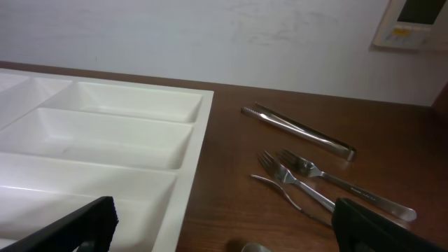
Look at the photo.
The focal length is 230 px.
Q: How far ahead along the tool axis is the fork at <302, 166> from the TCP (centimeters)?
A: 21.6
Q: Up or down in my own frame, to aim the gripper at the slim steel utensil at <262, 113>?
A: down
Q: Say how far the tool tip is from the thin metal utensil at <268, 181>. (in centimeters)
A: 24.2
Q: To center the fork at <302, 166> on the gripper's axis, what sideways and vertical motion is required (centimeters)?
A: right: 12.1 / down: 12.9
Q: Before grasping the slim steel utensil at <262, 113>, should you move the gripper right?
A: Yes
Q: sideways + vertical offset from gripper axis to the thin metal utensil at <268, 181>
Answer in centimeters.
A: right: 6.5 / down: 13.6
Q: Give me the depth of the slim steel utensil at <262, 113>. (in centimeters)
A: 47.7
